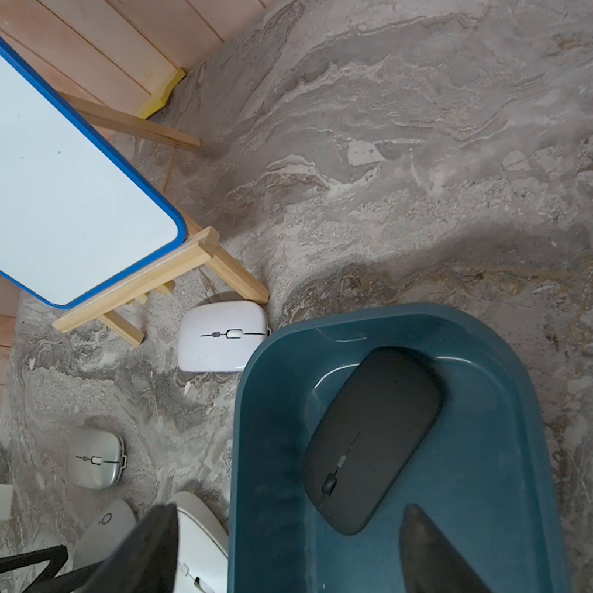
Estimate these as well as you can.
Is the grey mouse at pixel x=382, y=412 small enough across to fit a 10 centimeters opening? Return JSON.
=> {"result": true}
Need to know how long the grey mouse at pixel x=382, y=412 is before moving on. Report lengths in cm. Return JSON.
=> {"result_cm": 11.0}
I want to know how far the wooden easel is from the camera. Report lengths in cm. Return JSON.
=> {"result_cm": 27.8}
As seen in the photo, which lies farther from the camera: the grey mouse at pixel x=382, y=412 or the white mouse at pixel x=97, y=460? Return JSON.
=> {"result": "white mouse"}
